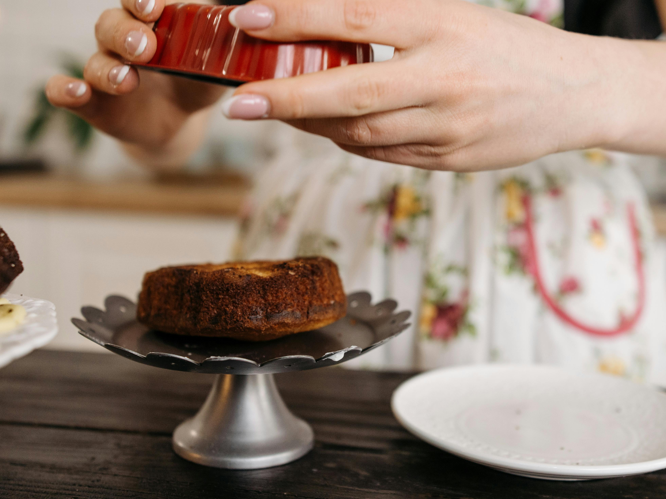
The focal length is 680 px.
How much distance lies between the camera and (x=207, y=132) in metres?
2.01

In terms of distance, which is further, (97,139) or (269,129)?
(97,139)

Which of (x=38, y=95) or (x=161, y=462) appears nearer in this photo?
(x=161, y=462)

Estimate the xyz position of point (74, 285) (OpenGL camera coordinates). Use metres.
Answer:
(-0.60, -0.08, -1.63)

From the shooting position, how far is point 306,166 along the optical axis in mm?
1021

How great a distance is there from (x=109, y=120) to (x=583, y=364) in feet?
2.04

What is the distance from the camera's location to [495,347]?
0.87 m

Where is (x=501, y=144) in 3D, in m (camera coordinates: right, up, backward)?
(0.13, 0.08, -0.50)

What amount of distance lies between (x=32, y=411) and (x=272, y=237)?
0.44 metres

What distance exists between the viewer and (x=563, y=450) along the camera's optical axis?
499 millimetres

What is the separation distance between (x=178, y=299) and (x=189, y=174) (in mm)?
1440

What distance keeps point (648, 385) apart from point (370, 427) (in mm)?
299

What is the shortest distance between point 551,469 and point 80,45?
6.73 feet

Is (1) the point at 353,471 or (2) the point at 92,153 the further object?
(2) the point at 92,153

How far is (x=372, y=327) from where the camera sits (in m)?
0.58

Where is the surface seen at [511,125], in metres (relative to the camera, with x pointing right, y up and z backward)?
(0.13, 0.09, -0.48)

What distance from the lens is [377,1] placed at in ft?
1.36

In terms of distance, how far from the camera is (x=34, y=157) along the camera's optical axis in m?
2.08

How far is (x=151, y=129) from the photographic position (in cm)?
80

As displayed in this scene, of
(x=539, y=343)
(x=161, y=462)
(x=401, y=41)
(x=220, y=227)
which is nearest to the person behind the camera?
(x=401, y=41)

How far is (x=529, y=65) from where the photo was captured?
0.46 m

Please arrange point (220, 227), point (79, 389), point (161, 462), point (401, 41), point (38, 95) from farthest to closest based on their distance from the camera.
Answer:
point (38, 95), point (220, 227), point (79, 389), point (161, 462), point (401, 41)

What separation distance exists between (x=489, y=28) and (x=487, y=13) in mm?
12
